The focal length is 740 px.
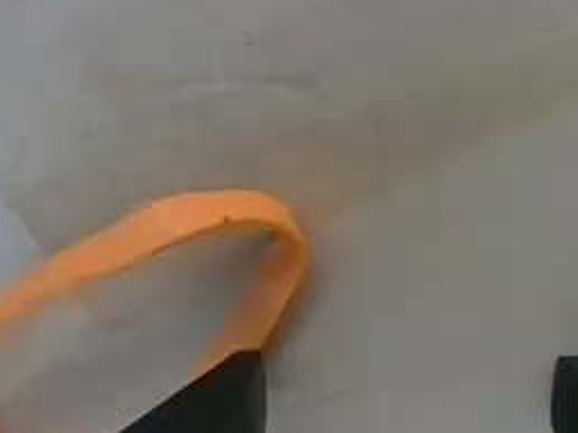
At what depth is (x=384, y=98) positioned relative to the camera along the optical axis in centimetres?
9.9

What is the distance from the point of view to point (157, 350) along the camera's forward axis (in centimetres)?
12.0

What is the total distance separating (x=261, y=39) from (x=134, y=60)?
18mm

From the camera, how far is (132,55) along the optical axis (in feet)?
0.337

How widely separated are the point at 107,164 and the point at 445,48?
5.1 centimetres

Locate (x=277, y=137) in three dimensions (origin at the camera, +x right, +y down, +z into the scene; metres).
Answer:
(-0.001, -0.011, 0.103)

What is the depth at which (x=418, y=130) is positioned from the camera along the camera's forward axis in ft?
0.327

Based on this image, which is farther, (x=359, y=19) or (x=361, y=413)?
(x=361, y=413)

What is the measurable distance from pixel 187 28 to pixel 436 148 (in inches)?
1.46

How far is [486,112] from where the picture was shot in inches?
3.83

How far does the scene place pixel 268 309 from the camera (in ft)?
0.367

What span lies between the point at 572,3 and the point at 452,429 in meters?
0.067

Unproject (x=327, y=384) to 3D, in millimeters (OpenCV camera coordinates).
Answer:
(6, 27, 117)

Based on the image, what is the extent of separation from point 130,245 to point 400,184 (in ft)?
0.129

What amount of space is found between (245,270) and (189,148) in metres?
0.020

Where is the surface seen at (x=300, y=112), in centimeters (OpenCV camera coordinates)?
(0.2, -1.4, 10.2)

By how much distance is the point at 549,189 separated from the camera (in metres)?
0.100

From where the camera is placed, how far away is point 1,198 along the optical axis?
114 mm

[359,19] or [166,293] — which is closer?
[359,19]

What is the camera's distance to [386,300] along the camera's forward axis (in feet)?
0.361
